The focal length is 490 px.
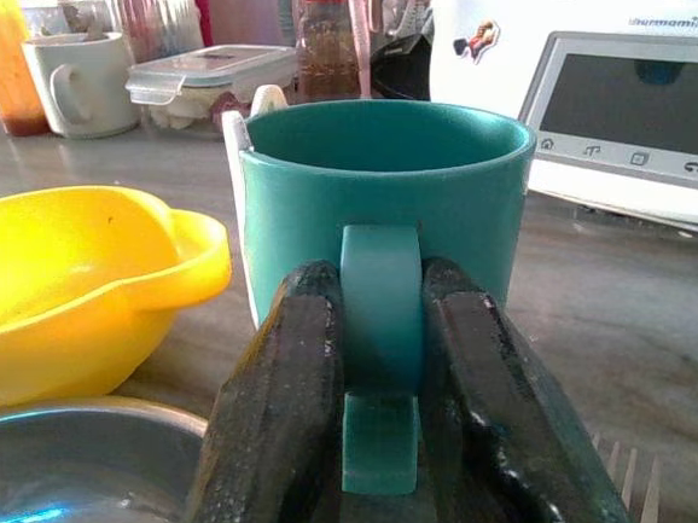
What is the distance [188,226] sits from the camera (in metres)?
0.191

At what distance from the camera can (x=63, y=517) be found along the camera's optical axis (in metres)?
0.134

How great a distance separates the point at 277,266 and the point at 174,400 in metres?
0.086

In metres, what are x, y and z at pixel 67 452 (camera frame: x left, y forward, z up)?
(0.079, 0.138, -0.054)

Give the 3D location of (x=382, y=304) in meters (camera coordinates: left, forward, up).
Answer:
(-0.006, 0.081, -0.007)

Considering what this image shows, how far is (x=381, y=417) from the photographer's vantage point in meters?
0.085

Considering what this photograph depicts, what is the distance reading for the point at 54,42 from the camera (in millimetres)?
469

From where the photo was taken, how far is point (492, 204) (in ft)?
0.362

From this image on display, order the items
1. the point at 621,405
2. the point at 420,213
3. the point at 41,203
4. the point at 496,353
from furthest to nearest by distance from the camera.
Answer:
the point at 41,203 > the point at 621,405 > the point at 420,213 > the point at 496,353

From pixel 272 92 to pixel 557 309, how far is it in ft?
0.495

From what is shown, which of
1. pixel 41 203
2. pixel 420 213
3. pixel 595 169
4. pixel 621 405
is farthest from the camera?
pixel 595 169

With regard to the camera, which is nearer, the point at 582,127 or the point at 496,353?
the point at 496,353

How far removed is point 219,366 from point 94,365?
0.045 m

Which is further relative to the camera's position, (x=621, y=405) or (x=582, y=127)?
(x=582, y=127)

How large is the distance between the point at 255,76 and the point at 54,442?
14.61 inches

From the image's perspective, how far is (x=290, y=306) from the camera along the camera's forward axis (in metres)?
0.077

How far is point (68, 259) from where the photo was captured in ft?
0.729

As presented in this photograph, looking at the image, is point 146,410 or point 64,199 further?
point 64,199

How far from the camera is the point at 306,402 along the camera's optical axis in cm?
5.9

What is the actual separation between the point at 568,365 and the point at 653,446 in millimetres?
39

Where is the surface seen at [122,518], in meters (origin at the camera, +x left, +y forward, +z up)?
(0.060, 0.130, -0.068)

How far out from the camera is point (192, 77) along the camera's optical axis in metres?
0.410

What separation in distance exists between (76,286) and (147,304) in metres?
0.083
